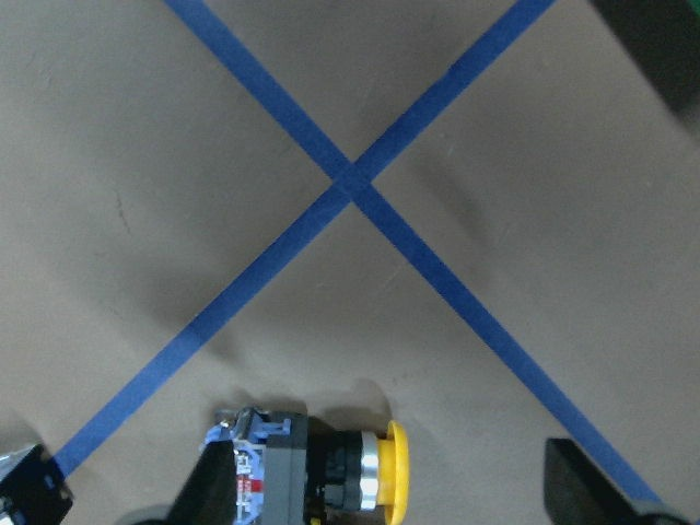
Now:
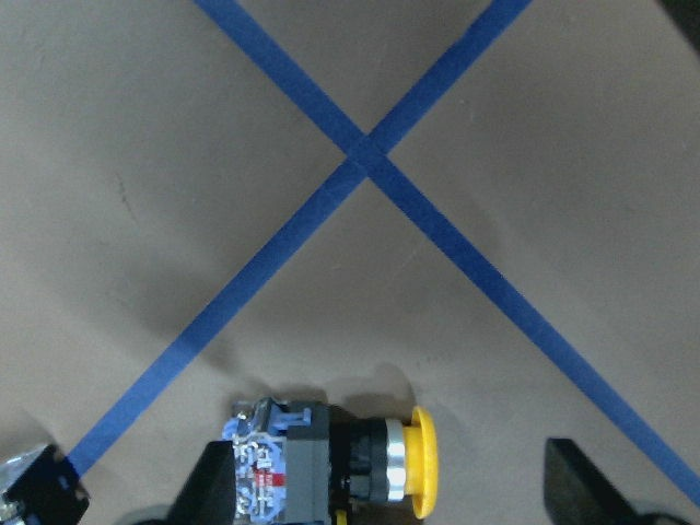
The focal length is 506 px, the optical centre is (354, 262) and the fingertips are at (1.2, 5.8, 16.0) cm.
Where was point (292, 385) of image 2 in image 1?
[274, 396]
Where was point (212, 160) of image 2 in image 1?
[206, 180]
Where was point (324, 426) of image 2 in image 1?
[303, 436]
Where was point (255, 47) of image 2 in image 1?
[250, 78]
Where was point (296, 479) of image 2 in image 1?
[274, 486]
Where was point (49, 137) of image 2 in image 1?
[53, 152]
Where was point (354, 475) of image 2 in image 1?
[329, 484]
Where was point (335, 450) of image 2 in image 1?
[312, 459]
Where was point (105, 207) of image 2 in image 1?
[102, 220]
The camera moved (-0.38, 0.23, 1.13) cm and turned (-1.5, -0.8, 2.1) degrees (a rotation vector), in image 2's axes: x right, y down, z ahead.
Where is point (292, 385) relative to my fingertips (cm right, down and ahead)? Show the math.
In image 1: (274, 396)
Lens distortion: small
Corrected for the turn = (274, 396) rotated by (1.5, 0.8, -2.1) degrees = (286, 384)
Disparity in x = 286 - 292 = -6 px, too small to triangulate
Estimated depth: about 19.9 cm
Right of the camera = (x - centre x) * depth / focal length = (292 - 354) * 19.9 / 506 = -2.4 cm
Down from the camera = (y - centre y) * depth / focal length = (385 - 262) * 19.9 / 506 = 4.8 cm
Offset = (right, down, depth) - fingertips = (-2.4, 4.8, 19.9) - (1.2, 5.8, 16.0) = (-3.6, -1.0, 3.9) cm
Between the fingers? no
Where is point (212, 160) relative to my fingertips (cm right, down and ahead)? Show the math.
In image 1: (206, 180)
Lens distortion: small
Corrected for the turn = (206, 180) rotated by (1.5, 0.8, -2.1) degrees = (210, 172)
Disparity in y = 172 - 160 = 12 px
Pixels from centre = 172 - 262 = -90 px
Depth = (focal length * move down - pixels from centre * move ahead) / disparity = (506 * 0.23 - (-90) * 1.13) / 12 = (116.38 - (-101.7)) / 12 = 218.08 / 12 = 18.2 cm
Right of the camera = (x - centre x) * depth / focal length = (212 - 354) * 18.2 / 506 = -5.1 cm
Down from the camera = (y - centre y) * depth / focal length = (160 - 262) * 18.2 / 506 = -3.7 cm
Offset = (right, down, depth) - fingertips = (-5.1, -3.7, 18.2) - (1.2, 5.8, 16.0) = (-6.3, -9.5, 2.2) cm
Between the fingers? no
